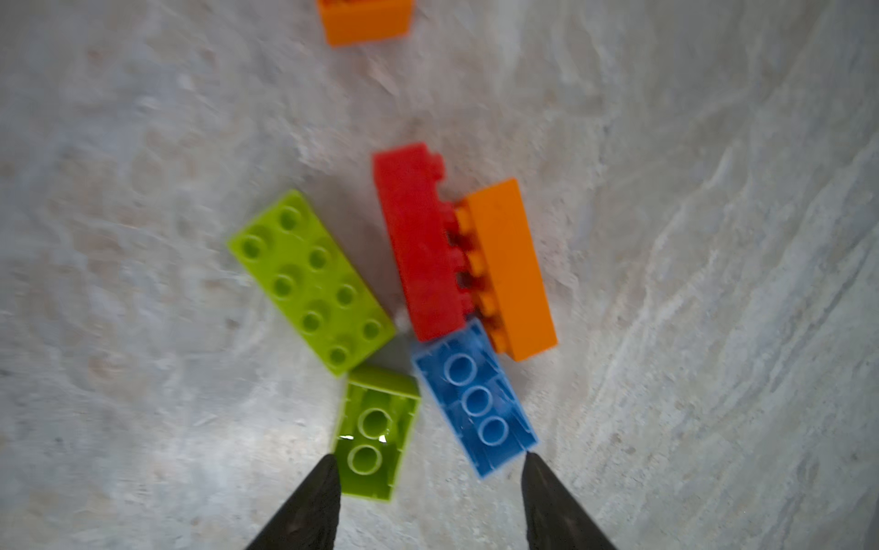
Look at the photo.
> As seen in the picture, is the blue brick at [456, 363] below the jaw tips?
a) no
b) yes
a)
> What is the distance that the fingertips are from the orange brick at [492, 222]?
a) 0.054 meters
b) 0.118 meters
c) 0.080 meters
c)
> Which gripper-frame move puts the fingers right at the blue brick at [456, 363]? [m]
0.012 meters right, 0.003 meters up and 0.043 meters forward.
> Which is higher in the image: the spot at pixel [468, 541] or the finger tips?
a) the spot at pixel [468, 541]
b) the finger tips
b)
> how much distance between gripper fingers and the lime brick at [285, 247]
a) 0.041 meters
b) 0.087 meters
b)
